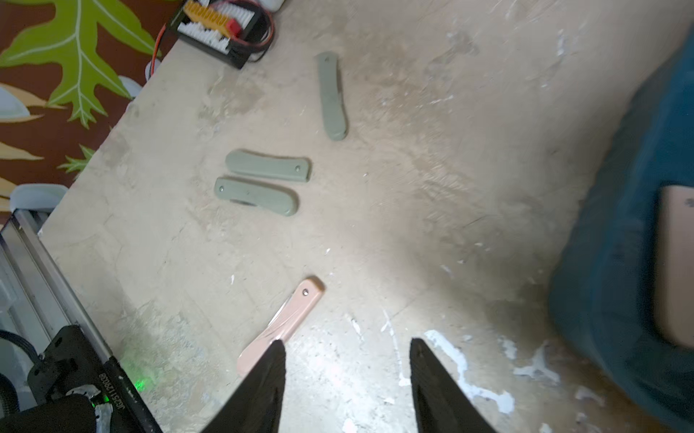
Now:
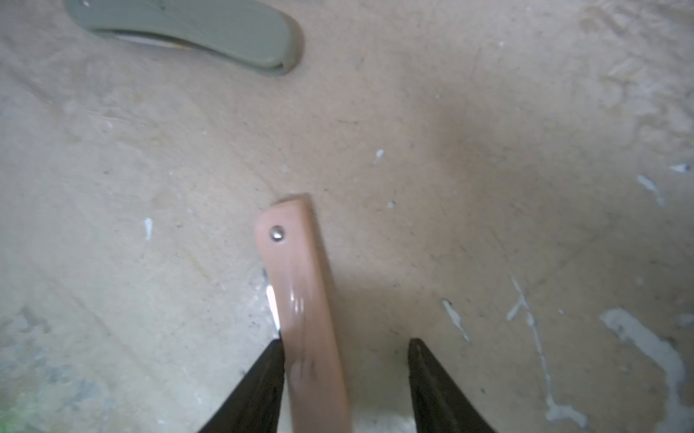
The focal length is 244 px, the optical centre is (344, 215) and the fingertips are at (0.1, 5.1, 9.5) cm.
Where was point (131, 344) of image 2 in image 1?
[219, 332]
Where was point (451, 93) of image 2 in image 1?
[359, 225]
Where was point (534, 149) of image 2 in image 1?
[394, 250]
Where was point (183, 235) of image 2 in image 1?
[246, 283]
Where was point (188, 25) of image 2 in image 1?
[257, 199]
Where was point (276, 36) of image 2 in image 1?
[287, 205]
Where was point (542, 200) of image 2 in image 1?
[397, 274]
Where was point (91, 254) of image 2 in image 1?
[209, 290]
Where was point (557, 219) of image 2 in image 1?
[404, 283]
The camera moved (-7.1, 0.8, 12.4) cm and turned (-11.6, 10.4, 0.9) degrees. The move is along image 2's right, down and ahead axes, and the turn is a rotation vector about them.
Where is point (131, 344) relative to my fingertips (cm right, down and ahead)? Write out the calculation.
Same point in image 1: (219, 332)
Lens distortion: small, but non-square pixels can throw off triangulation
Estimated depth ≈ 10.6 cm
Right of the camera ≈ -9.3 cm
Down from the camera ≈ 5.2 cm
From the fingertips = (right, down, depth) − fingertips = (-9.3, 5.2, 10.6) − (0.1, 5.1, 9.5) = (-9.4, 0.1, 1.1) cm
Between the fingers? no
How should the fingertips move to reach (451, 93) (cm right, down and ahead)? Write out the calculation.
Same point in image 1: (359, 225)
Lens distortion: small
With the camera's turn undone = (359, 225) rotated by (11.6, -10.4, -0.9) degrees = (314, 175)
Parallax in x = 314 − 451 = -137 px
Pixels from centre = 314 − 344 = -30 px
Depth = (focal length × move right − pixels from centre × move ahead) ÷ parallax = (244 × (-7.1) − (-30) × 12.4) ÷ (-137) = (-1732.4 − (-372)) ÷ (-137) = -1360.4 ÷ (-137) = 9.9 cm
Right of the camera ≈ 4.3 cm
Down from the camera ≈ -4.6 cm
From the fingertips = (right, down, depth) − fingertips = (4.3, -4.6, 9.9) − (0.1, 5.1, 9.5) = (4.2, -9.7, 0.4) cm
Between the fingers? no
